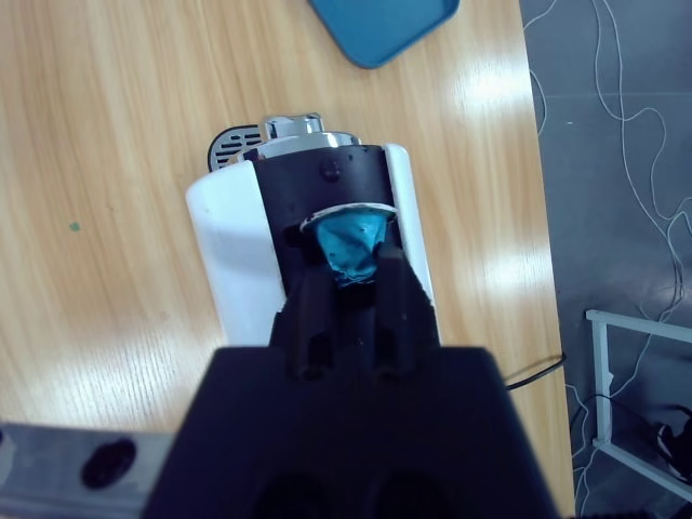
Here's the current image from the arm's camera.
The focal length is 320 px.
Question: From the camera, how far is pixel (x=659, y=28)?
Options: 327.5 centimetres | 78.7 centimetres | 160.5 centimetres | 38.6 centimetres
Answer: 160.5 centimetres

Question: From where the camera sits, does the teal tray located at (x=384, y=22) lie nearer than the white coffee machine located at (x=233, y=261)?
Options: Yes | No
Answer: No

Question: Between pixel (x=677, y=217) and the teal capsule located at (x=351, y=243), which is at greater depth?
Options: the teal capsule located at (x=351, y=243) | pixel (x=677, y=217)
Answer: pixel (x=677, y=217)

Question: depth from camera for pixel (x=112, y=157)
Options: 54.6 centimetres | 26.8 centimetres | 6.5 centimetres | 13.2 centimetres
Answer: 26.8 centimetres

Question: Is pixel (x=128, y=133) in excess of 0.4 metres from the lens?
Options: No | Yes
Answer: No

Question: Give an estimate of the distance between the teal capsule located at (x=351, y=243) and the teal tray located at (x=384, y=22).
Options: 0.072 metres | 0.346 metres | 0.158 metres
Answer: 0.346 metres

